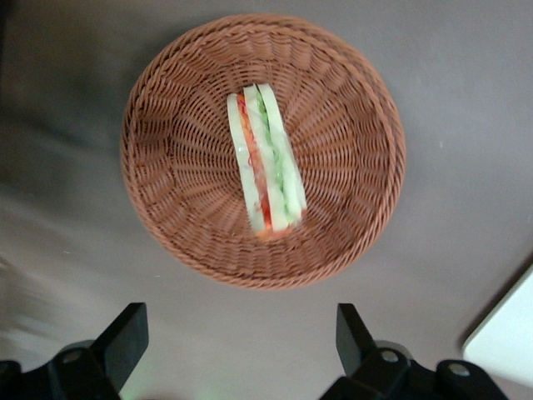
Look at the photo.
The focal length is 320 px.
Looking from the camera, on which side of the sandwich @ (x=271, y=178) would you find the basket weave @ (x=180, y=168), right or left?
left

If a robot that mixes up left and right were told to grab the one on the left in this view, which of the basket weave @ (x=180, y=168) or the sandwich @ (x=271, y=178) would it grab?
the sandwich

